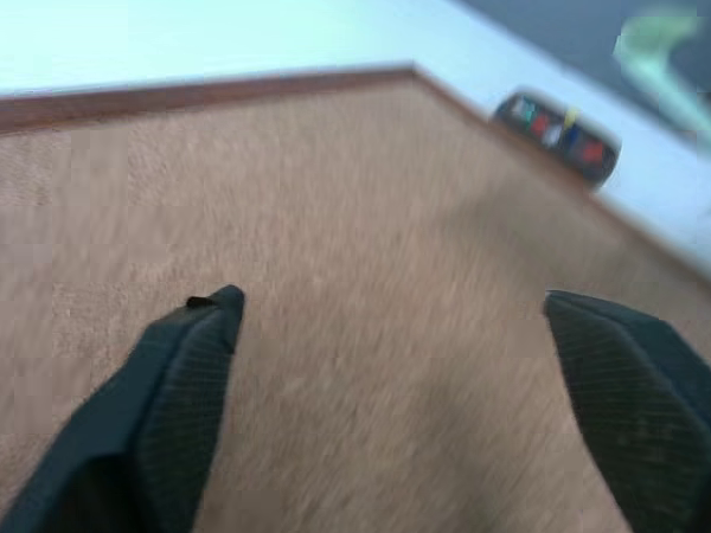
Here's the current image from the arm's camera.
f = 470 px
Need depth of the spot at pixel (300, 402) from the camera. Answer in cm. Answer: ~12.3 centimeters.
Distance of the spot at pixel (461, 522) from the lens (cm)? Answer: ~11.5 centimeters.
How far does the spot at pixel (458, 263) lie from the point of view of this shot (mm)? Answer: ~196 millimeters.
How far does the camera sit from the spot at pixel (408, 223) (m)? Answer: ~0.204 meters.
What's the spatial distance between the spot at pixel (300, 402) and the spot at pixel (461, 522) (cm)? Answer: ~5.0 centimeters.
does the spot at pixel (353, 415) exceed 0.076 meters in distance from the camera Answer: Yes.
